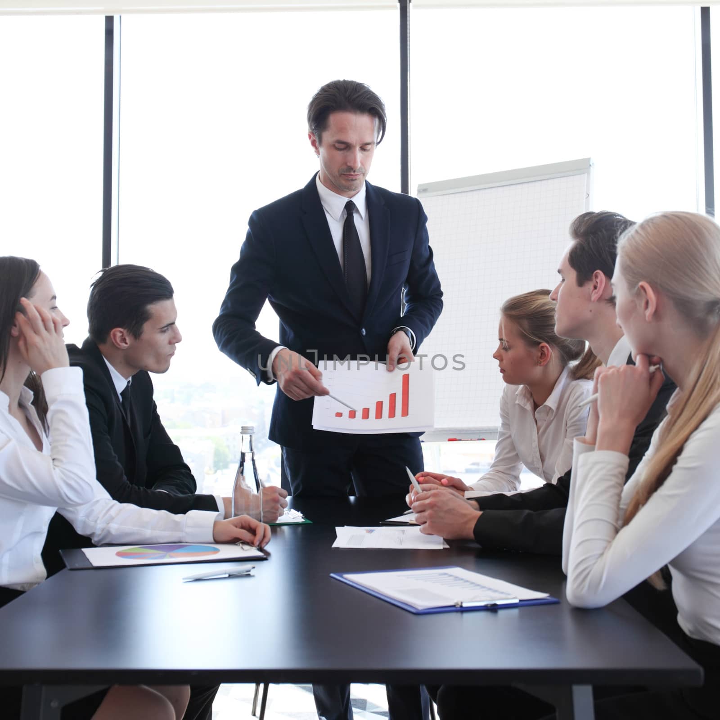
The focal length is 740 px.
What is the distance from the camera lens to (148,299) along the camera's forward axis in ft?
6.91

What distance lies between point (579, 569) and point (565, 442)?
0.97 meters

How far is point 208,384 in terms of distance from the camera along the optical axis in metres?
3.65

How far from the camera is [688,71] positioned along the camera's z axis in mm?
3680

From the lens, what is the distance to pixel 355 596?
1050 millimetres

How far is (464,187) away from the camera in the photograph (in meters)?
3.50

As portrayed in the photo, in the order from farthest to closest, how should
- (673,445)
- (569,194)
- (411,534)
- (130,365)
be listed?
(569,194) → (130,365) → (411,534) → (673,445)

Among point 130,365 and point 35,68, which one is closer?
point 130,365

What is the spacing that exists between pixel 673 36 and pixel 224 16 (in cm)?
225

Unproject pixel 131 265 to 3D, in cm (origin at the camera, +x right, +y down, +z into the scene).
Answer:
(-68, -28, 218)

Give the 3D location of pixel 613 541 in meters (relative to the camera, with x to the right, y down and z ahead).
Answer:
(0.36, 0.26, 1.03)

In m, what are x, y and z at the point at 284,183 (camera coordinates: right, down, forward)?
(-0.38, -0.89, 3.70)

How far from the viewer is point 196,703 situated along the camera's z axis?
1543 mm

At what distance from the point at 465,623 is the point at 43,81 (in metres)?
3.80

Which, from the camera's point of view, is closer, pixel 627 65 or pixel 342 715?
pixel 342 715

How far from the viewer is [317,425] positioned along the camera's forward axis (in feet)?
6.66

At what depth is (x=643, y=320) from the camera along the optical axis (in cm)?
122

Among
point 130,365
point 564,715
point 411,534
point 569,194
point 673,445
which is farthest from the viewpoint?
point 569,194

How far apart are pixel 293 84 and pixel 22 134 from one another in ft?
4.65

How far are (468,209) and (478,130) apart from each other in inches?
18.7

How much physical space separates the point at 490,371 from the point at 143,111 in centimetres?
219

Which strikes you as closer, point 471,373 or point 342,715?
point 342,715

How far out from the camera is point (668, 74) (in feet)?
12.1
